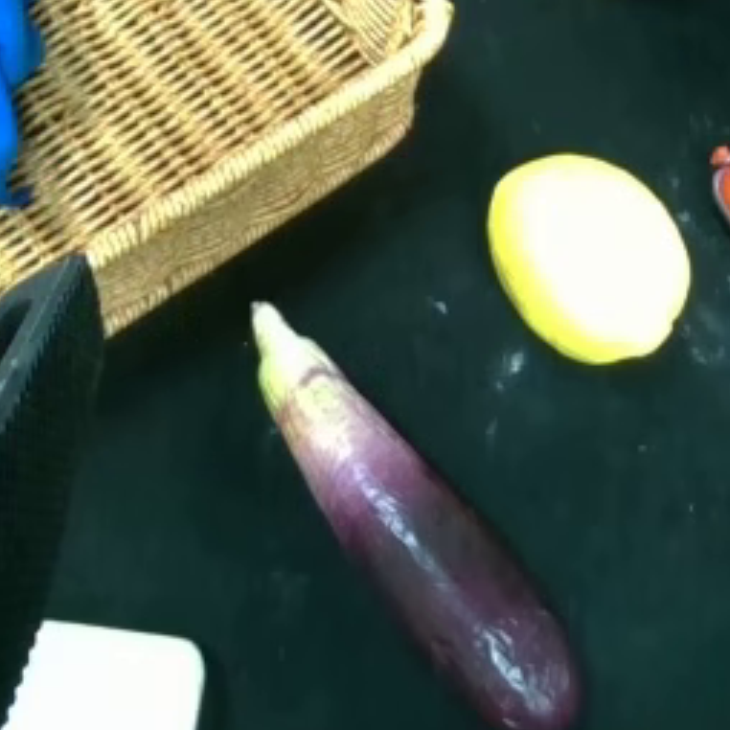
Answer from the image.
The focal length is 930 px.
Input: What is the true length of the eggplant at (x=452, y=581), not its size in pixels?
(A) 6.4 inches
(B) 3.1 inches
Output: (A) 6.4 inches
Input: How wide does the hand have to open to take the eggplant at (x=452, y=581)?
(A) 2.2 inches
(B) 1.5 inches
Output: (B) 1.5 inches
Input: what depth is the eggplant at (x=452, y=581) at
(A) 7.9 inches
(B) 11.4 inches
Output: (B) 11.4 inches
